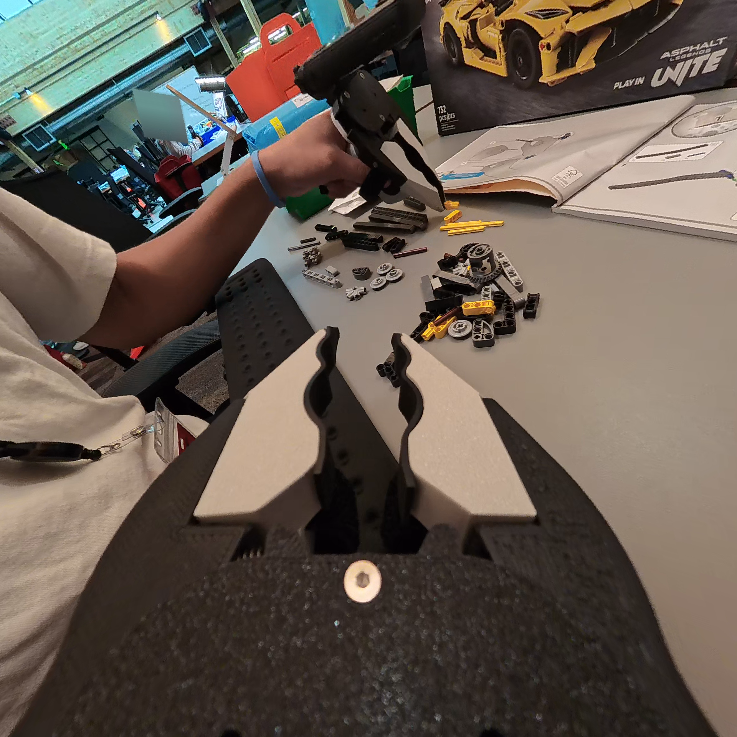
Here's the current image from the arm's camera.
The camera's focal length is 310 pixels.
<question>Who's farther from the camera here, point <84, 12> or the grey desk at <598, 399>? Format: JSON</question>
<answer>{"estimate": "point <84, 12>"}</answer>
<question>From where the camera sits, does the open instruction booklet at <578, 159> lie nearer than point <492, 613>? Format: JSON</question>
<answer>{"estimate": false}</answer>
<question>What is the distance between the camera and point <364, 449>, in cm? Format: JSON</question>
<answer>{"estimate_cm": 19.5}</answer>
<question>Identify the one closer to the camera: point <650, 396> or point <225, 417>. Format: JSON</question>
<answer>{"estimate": "point <225, 417>"}</answer>
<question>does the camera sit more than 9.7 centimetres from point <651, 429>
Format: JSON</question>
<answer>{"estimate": true}</answer>
